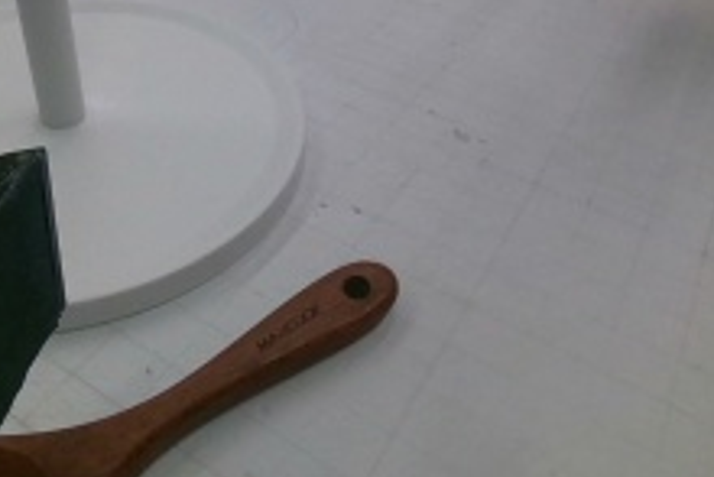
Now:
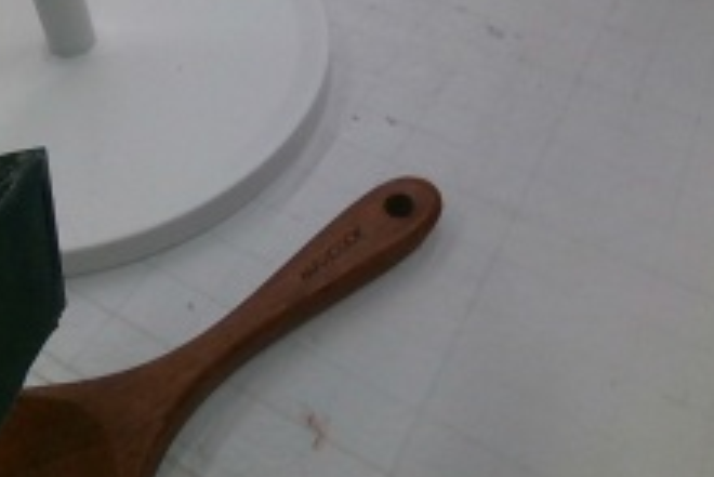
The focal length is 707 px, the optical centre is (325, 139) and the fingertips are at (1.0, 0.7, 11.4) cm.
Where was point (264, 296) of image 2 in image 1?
[220, 364]
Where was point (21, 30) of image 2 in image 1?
[14, 102]
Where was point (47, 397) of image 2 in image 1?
out of view
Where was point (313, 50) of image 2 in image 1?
[288, 138]
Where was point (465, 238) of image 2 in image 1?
[419, 324]
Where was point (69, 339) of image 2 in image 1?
[27, 395]
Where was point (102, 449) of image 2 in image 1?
out of view
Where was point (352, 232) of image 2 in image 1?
[310, 308]
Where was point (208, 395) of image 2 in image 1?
[156, 458]
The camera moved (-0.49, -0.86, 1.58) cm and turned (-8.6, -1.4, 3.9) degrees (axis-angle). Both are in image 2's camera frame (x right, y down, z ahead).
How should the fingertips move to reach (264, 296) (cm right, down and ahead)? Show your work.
Same point in image 1: (220, 364)
Lens distortion: small
With the camera's turn undone = (220, 364) rotated by (8.6, 1.4, -3.9) degrees = (252, 257)
Parallax in y = 257 − 296 = -39 px
Pixels from centre = 257 − 139 = 118 px
Depth = (focal length × move down − pixels from centre × move ahead) ÷ parallax = (707 × (-0.86) − 118 × 1.58) ÷ (-39) = (-608.02 − 186.44) ÷ (-39) = -794.46 ÷ (-39) = 20.4 cm
Right of the camera = (x − centre x) × depth ÷ focal length = (264 − 325) × 20.4 ÷ 707 = -1.8 cm
Down from the camera = (y − centre y) × depth ÷ focal length = (296 − 139) × 20.4 ÷ 707 = 4.5 cm
From the fingertips = (right, down, depth) − fingertips = (-1.8, 4.5, 20.4) − (1.0, 0.7, 11.4) = (-2.8, 3.8, 9.0) cm
Between the fingers? no
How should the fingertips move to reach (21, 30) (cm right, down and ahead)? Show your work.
Same point in image 1: (14, 102)
Lens distortion: small
With the camera's turn undone = (14, 102) rotated by (8.6, 1.4, -3.9) degrees = (24, 16)
Parallax in y = 16 − 30 = -14 px
Pixels from centre = 16 − 139 = -123 px
Depth = (focal length × move down − pixels from centre × move ahead) ÷ parallax = (707 × (-0.86) − (-123) × 1.58) ÷ (-14) = (-608.02 − (-194.34)) ÷ (-14) = -413.68 ÷ (-14) = 29.5 cm
Right of the camera = (x − centre x) × depth ÷ focal length = (21 − 325) × 29.5 ÷ 707 = -12.7 cm
Down from the camera = (y − centre y) × depth ÷ focal length = (30 − 139) × 29.5 ÷ 707 = -4.5 cm
From the fingertips = (right, down, depth) − fingertips = (-12.7, -4.5, 29.5) − (1.0, 0.7, 11.4) = (-13.7, -5.2, 18.1) cm
Between the fingers? no
